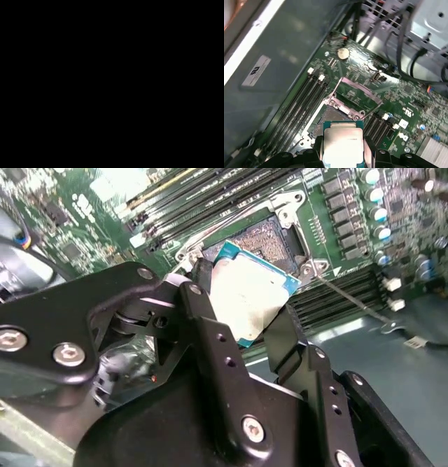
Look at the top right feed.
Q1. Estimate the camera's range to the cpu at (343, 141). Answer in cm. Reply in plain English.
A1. From where the picture was taken, the cpu at (343, 141) is about 14.9 centimetres away.

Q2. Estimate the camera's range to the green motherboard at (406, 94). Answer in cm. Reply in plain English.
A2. From where the picture was taken, the green motherboard at (406, 94) is about 23.1 centimetres away.

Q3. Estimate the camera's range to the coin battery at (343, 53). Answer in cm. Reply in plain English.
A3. From where the picture was taken, the coin battery at (343, 53) is about 23.0 centimetres away.

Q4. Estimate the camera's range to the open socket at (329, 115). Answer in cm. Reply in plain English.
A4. From where the picture was taken, the open socket at (329, 115) is about 22.4 centimetres away.

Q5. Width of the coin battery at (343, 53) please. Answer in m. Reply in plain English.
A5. For the coin battery at (343, 53), the width is 0.020 metres.

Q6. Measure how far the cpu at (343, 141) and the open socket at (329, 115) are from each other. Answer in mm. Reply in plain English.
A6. The 3D distance between the cpu at (343, 141) and the open socket at (329, 115) comes to 79 millimetres.

